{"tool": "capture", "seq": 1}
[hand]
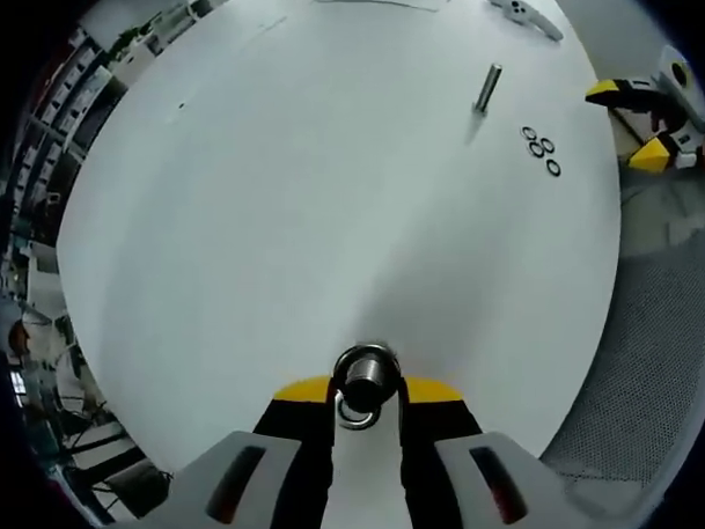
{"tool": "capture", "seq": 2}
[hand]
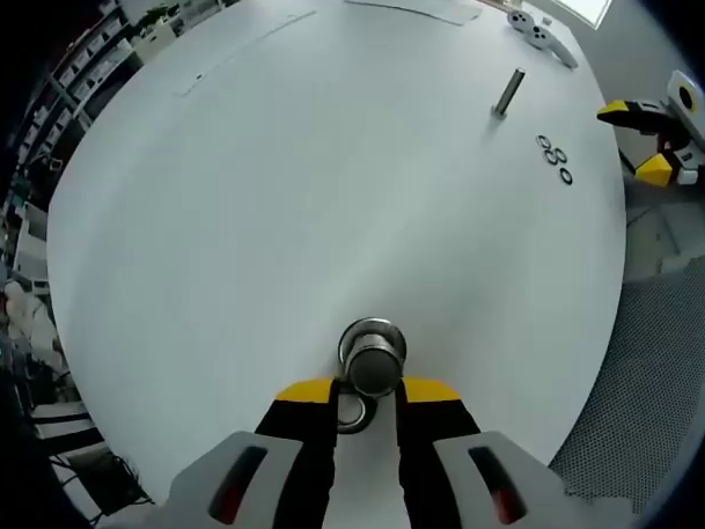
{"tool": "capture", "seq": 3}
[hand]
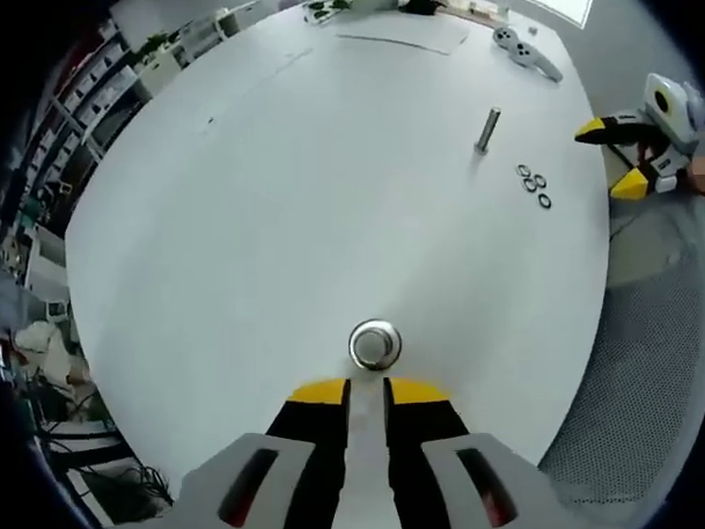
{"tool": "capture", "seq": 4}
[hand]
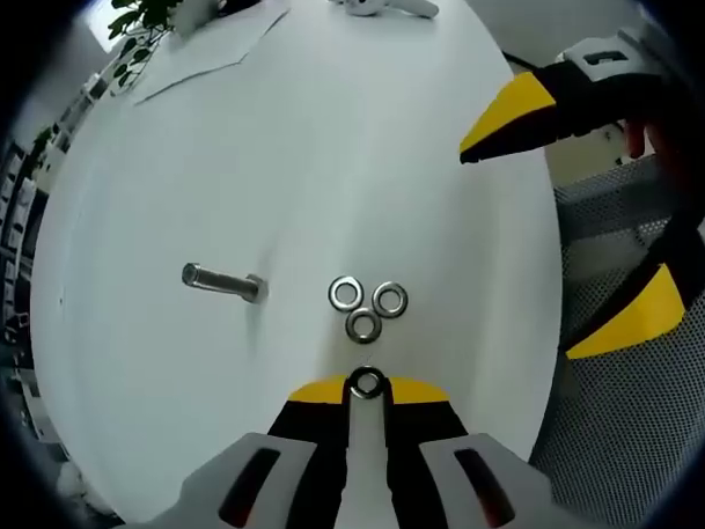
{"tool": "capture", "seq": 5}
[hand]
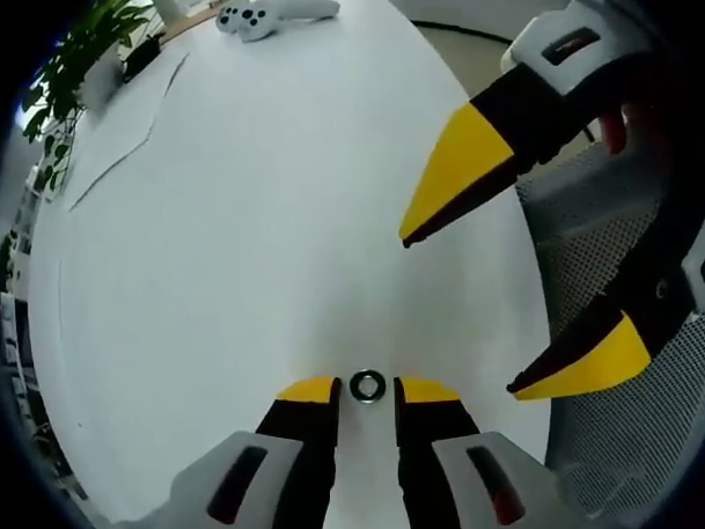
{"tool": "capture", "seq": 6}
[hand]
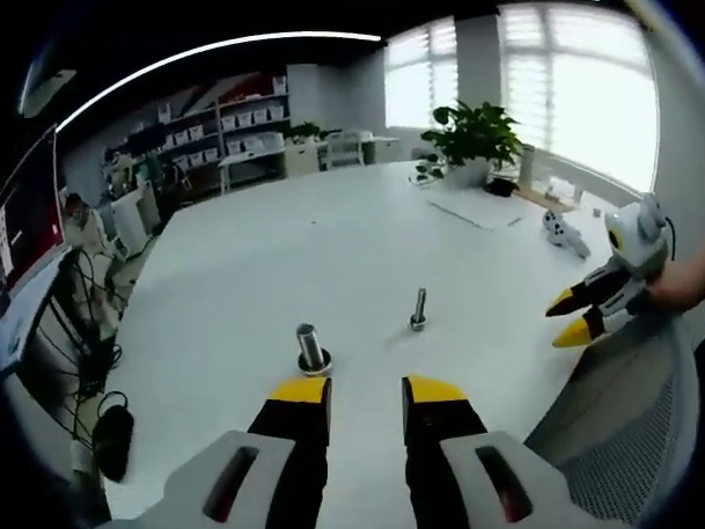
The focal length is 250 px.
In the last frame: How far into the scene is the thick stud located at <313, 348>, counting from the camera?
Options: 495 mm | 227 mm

227 mm

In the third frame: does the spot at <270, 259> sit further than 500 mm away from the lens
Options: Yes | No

No

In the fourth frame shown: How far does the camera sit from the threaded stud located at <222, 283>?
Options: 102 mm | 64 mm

102 mm

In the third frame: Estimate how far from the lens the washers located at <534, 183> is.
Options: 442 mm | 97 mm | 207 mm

207 mm

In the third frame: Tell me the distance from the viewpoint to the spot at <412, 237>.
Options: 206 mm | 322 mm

206 mm

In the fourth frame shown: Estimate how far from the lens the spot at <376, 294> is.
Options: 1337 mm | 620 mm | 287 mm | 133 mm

133 mm

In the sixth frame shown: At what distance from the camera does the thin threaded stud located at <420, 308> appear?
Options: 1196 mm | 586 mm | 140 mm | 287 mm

287 mm

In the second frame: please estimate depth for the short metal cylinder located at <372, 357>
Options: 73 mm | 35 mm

73 mm

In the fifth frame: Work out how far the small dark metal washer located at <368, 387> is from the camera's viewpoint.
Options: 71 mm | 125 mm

125 mm

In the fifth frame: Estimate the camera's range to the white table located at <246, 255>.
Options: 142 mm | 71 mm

142 mm

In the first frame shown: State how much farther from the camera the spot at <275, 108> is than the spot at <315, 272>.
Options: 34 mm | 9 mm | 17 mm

34 mm

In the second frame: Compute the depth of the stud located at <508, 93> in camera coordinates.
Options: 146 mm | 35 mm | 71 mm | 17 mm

146 mm

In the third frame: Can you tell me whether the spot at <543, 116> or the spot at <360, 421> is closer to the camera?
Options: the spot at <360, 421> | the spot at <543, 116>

the spot at <360, 421>

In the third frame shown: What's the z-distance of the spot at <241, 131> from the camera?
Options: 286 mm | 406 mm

286 mm

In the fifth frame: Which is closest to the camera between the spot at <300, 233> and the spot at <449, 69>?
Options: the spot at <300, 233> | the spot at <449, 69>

the spot at <300, 233>

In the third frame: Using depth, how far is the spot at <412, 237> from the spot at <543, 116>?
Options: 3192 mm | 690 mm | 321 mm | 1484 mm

321 mm

